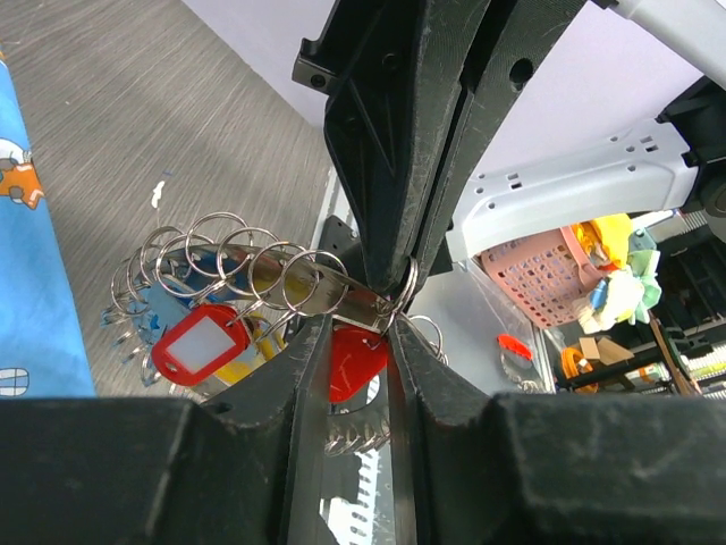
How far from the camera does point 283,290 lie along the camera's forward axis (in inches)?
5.92

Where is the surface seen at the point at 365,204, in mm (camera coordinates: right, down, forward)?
(1, -25, 160)

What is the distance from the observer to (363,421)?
17.8cm

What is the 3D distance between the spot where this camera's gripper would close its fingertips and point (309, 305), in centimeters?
1.7

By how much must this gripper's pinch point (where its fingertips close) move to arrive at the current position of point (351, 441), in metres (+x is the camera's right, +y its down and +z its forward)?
(-0.002, 0.049, 0.026)

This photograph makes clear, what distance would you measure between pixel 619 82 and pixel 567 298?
1.273 ft

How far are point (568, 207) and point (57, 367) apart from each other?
14.69 inches

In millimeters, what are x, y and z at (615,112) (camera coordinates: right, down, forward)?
(349, -223, 609)

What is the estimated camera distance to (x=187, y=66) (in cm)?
47.1

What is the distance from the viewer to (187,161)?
40.8 cm

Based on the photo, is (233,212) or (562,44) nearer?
(233,212)

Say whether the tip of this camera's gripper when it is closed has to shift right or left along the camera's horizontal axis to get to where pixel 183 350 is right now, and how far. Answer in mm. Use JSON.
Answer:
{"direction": "left", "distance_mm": 63}

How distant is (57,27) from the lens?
1.203 feet

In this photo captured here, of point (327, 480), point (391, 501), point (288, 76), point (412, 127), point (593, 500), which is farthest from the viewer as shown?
point (288, 76)

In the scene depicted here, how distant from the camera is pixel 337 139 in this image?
0.570 feet

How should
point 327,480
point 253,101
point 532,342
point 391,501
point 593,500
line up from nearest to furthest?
point 593,500, point 327,480, point 391,501, point 253,101, point 532,342

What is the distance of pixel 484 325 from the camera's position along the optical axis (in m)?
0.73

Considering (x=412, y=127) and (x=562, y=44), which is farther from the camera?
(x=562, y=44)

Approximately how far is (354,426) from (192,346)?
6.9cm

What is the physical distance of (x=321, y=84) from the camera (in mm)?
178

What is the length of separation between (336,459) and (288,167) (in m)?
0.33

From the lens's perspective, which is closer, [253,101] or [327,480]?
[327,480]

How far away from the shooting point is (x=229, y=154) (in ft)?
1.50

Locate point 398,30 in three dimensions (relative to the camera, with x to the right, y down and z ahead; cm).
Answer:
(1.2, -8.2, 14.8)

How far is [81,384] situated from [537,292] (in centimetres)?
76.3

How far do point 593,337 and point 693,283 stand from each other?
105.8cm

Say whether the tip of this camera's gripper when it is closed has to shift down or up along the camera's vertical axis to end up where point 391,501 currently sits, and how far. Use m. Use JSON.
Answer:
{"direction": "down", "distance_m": 0.188}
